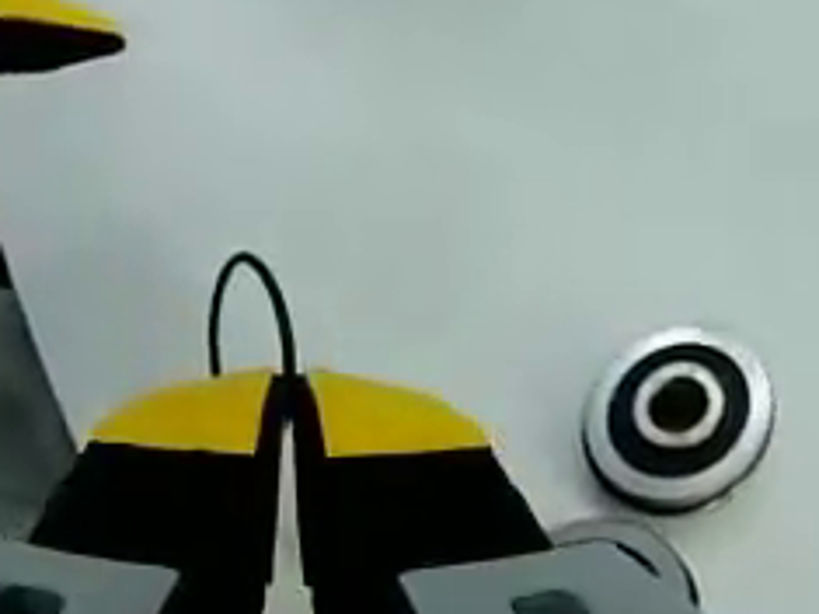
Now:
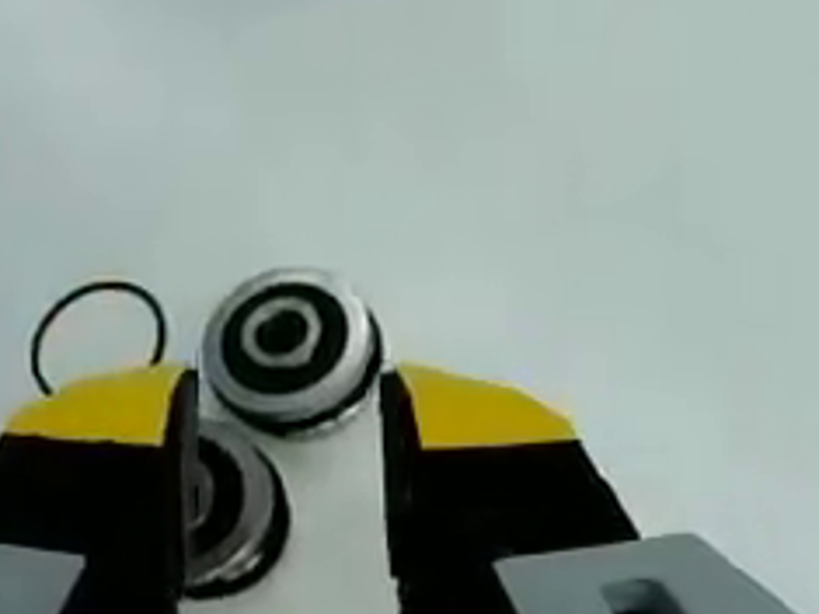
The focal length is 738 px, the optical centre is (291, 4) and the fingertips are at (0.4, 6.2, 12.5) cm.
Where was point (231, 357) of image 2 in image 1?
[619, 433]
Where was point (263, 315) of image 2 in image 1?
[655, 383]
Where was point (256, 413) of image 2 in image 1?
[648, 498]
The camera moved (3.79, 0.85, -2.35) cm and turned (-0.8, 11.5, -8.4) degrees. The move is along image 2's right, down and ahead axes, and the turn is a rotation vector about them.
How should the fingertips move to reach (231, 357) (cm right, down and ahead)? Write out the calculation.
Match in image 1: (619, 433)
Lens distortion: too large to triangulate
Estimated depth ≈ 16.0 cm
Right of the camera ≈ -1.4 cm
Down from the camera ≈ 8.3 cm
Offset = (right, down, depth) − fingertips = (-1.4, 8.3, 16.0) − (0.4, 6.2, 12.5) = (-1.8, 2.1, 3.5) cm
Would closing now pinch that exact spot? no
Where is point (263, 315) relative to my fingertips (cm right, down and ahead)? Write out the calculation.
Match in image 1: (655, 383)
Lens distortion: too large to triangulate
Estimated depth ≈ 16.7 cm
Right of the camera ≈ -0.7 cm
Down from the camera ≈ 7.5 cm
Offset = (right, down, depth) − fingertips = (-0.7, 7.5, 16.7) − (0.4, 6.2, 12.5) = (-1.1, 1.3, 4.2) cm
Would closing now pinch that exact spot? no
